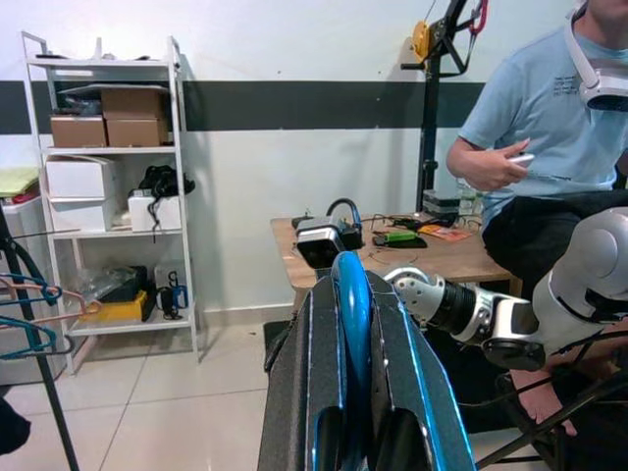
(1) What's the camera's distance to the seated person seen at (549, 127) in inches?
Solution: approx. 37.9 in
(2) which is nearer, point (383, 317) or point (551, 154)
Solution: point (383, 317)
(3) Measure point (383, 317) to the seated person seen at (549, 127), straight line. [inches]
Solution: approx. 42.5 in
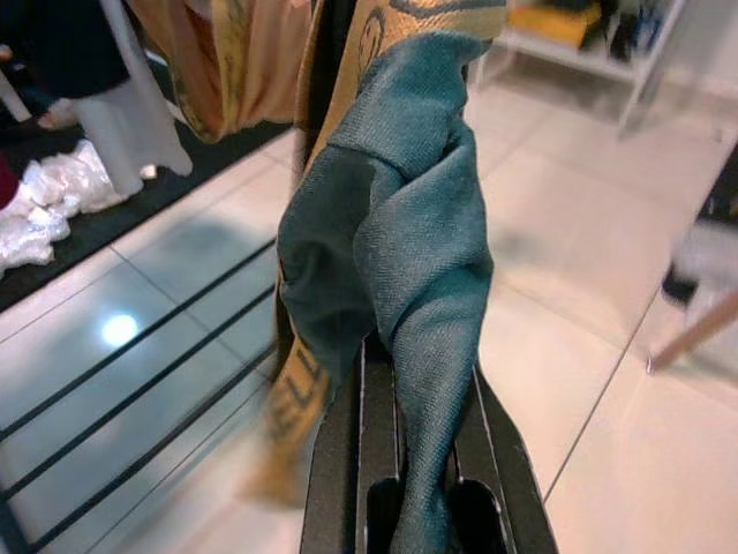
(4) What's the camera's distance to the teal cloth seen at (386, 242) in inches?
Solution: approx. 3.1 in
(5) which is nearer, point (163, 150) or point (521, 449)
Solution: point (521, 449)
(6) Measure point (163, 150) to the teal cloth seen at (386, 242), straight line. [inches]
Solution: approx. 26.7 in
